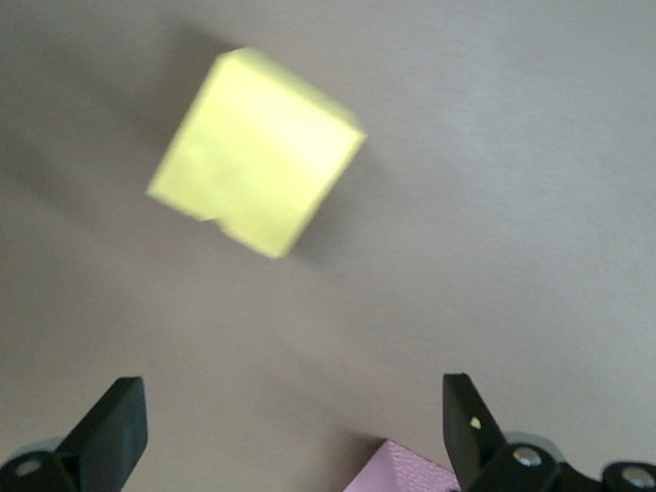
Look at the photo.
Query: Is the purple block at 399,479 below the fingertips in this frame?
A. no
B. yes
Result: B
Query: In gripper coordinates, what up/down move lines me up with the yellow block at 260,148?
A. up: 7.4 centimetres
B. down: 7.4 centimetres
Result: A
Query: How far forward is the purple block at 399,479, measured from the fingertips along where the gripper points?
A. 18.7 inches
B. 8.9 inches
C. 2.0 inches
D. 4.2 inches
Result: D
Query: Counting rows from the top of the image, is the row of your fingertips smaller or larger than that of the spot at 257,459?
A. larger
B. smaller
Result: B
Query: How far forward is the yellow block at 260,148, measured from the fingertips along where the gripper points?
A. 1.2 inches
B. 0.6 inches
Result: A
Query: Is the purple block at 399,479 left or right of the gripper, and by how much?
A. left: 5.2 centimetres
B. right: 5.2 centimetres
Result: B
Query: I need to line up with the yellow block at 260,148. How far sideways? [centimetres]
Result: left: 1.4 centimetres
